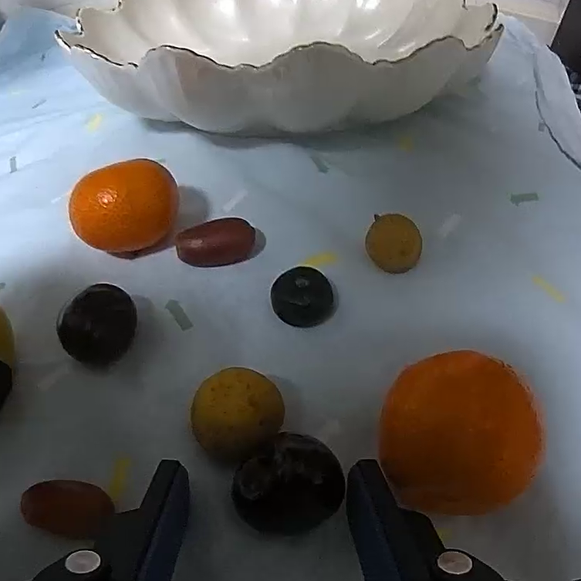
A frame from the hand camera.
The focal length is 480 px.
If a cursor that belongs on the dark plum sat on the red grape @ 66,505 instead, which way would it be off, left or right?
left
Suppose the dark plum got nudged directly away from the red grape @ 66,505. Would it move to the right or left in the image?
right
